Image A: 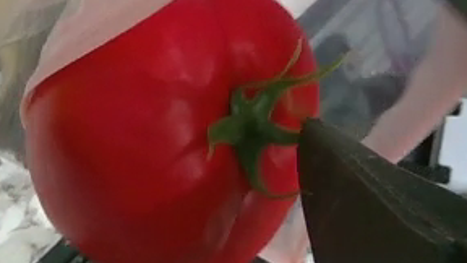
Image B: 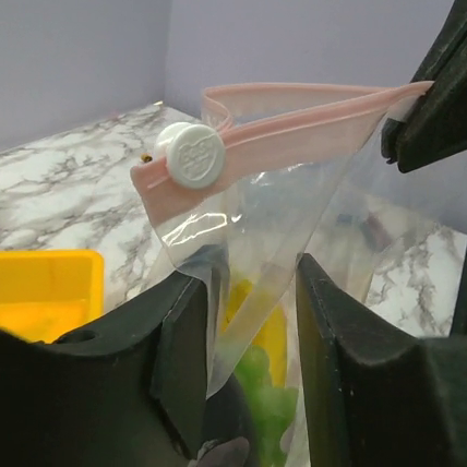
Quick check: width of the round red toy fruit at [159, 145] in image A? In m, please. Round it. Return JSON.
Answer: {"answer_m": 0.08}
